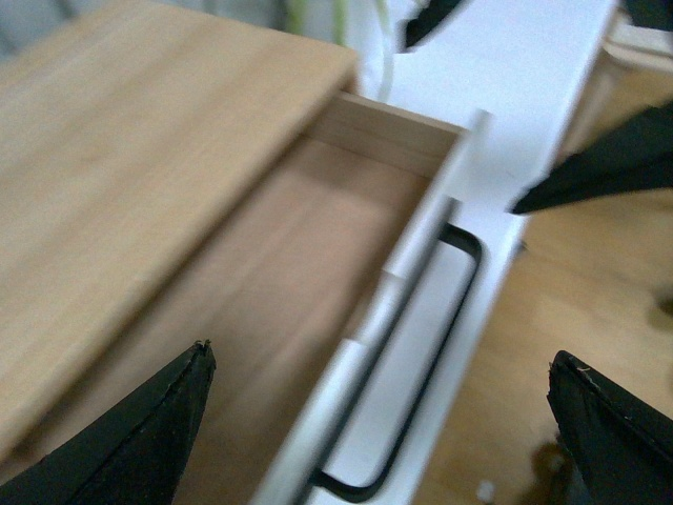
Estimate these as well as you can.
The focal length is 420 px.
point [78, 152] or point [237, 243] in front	Point [78, 152].
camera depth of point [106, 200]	24 centimeters.
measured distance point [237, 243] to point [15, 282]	14 centimeters.
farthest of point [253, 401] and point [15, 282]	Point [253, 401].
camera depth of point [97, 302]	20 centimeters.
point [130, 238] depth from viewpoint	22 centimeters.
